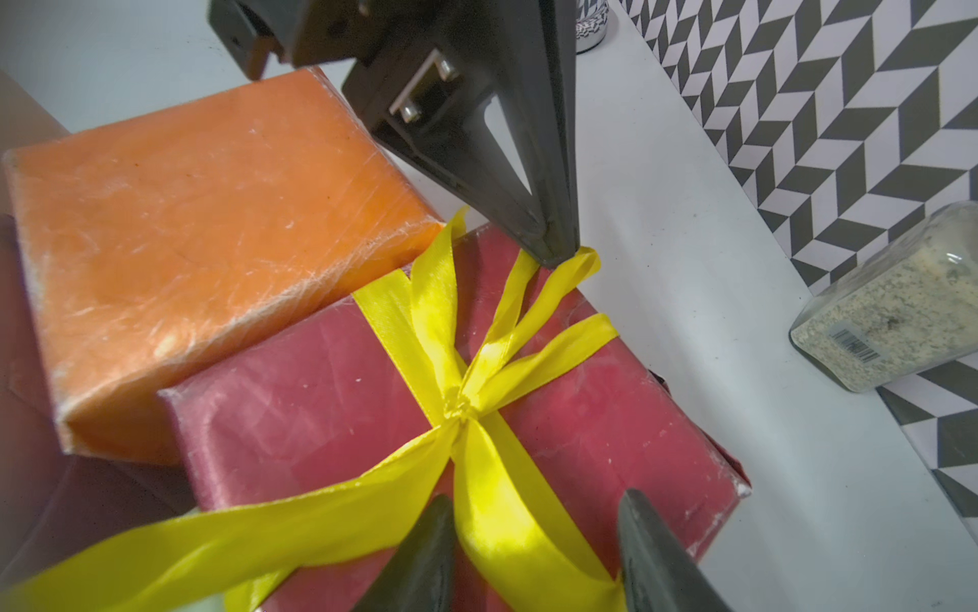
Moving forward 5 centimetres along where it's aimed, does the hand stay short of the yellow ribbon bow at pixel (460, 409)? No
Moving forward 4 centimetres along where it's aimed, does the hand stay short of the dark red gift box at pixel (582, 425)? No
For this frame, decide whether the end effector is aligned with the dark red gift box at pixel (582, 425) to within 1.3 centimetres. No
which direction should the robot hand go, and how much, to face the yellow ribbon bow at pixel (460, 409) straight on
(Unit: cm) Needs 1.4 centimetres to the left and 1.6 centimetres up to point at the yellow ribbon bow at pixel (460, 409).
